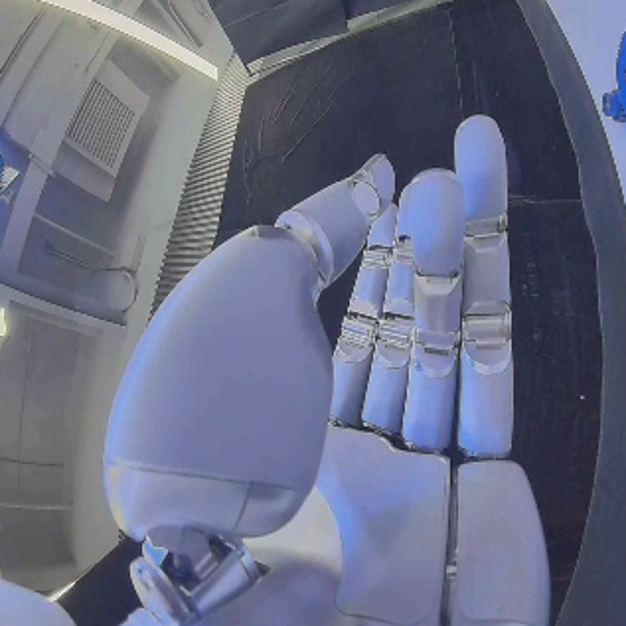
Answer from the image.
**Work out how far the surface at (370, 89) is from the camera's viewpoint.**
0.86 m

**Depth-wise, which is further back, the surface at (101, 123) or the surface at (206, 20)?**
The surface at (206, 20)

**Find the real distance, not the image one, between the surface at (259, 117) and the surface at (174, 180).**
0.95 m

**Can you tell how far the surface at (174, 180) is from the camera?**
1.71 m

